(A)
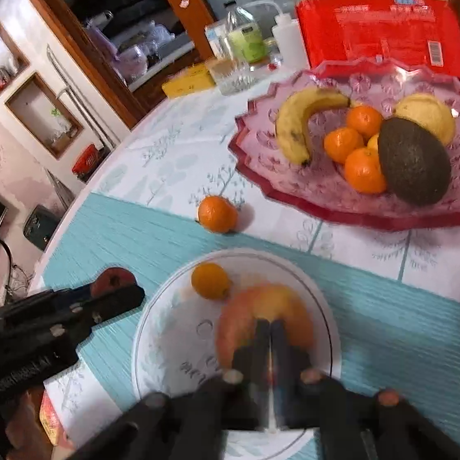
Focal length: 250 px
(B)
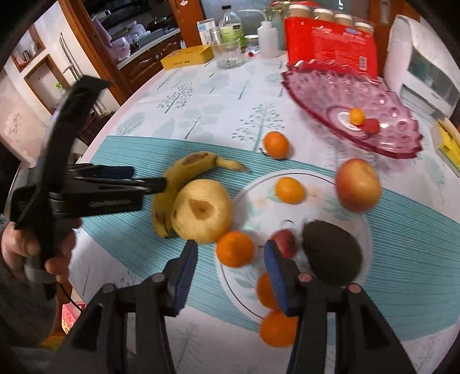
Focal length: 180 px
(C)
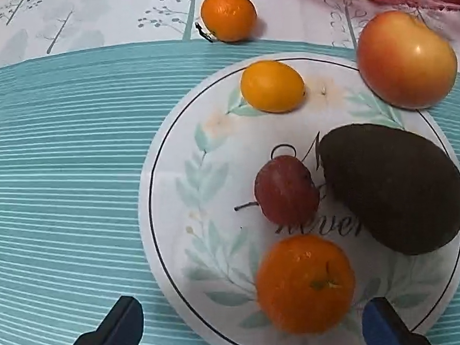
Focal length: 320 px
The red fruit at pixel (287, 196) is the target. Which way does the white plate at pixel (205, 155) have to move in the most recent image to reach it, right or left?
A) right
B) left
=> A
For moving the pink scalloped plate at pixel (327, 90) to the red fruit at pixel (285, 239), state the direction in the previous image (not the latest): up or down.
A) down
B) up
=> A
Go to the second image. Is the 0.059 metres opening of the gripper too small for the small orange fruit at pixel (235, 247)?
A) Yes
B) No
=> B
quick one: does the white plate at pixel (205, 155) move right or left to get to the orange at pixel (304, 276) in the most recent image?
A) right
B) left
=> A
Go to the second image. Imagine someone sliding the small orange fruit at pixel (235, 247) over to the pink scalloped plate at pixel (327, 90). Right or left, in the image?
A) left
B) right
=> B
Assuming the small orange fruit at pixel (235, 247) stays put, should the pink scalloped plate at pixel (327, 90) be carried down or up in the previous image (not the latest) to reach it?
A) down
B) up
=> A
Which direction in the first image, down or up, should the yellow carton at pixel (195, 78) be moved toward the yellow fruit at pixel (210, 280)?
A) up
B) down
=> B
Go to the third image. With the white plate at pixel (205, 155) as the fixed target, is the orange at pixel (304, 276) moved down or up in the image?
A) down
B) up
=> B
